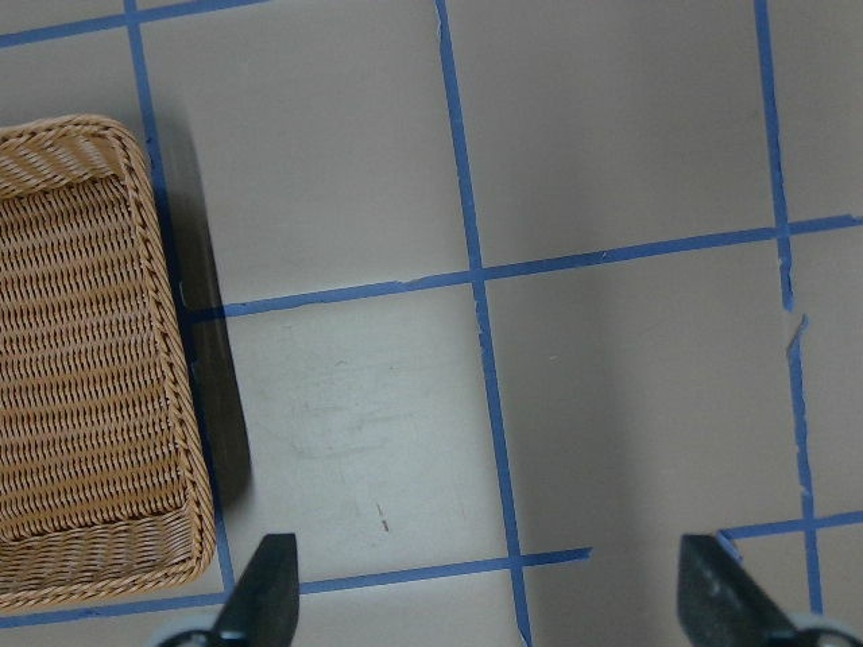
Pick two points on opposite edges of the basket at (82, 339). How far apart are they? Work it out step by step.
Actual span ≈ 33.9 cm
Opposite edges: (107, 119), (107, 597)
Apparent span = 597 − 119 = 478 px
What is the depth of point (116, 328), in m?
0.494
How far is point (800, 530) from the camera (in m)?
0.506
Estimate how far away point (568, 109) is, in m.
0.483
